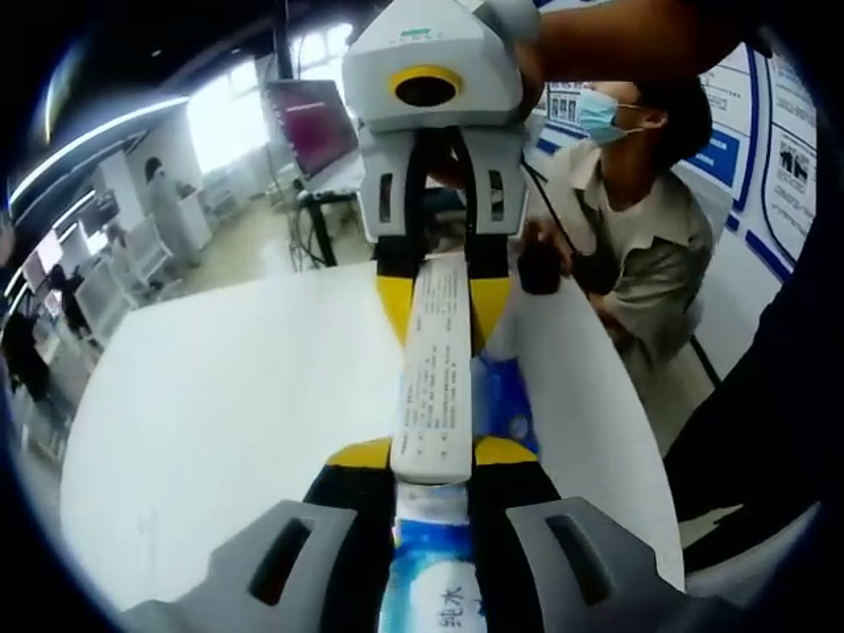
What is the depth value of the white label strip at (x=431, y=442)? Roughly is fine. The camera is 9cm from the white label strip at (x=431, y=442).
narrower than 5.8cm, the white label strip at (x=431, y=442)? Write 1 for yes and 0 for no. 1
